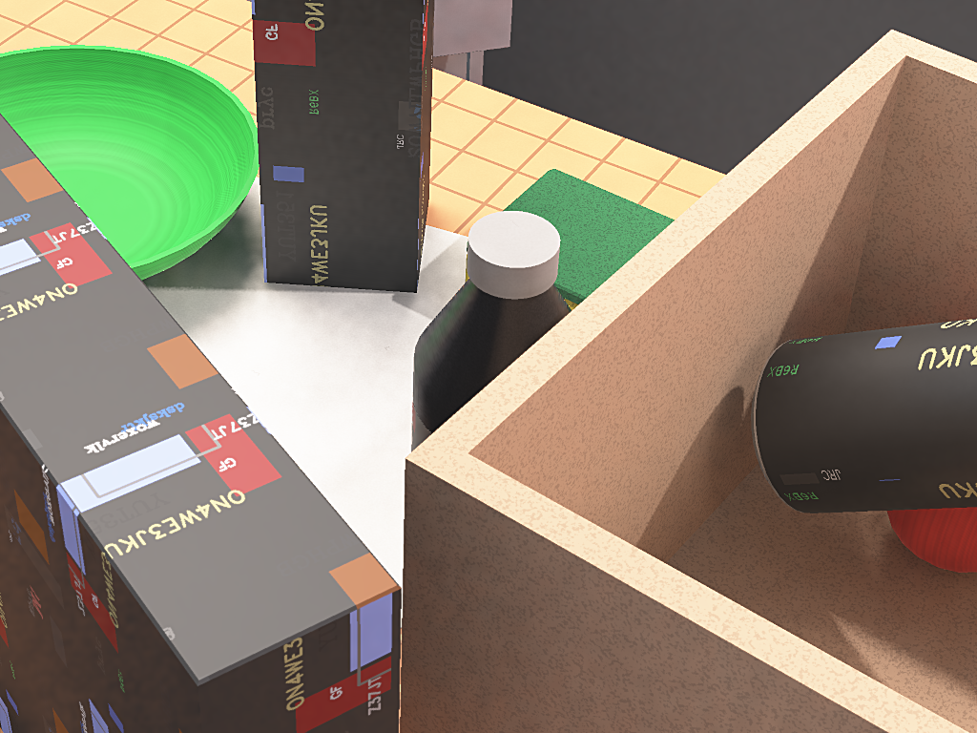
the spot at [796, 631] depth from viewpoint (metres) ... 0.73
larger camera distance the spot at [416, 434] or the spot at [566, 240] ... spot at [566, 240]
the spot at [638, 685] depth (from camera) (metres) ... 0.54
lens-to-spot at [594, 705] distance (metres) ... 0.56
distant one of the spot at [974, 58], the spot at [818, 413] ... spot at [974, 58]
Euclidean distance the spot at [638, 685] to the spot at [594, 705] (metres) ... 0.02
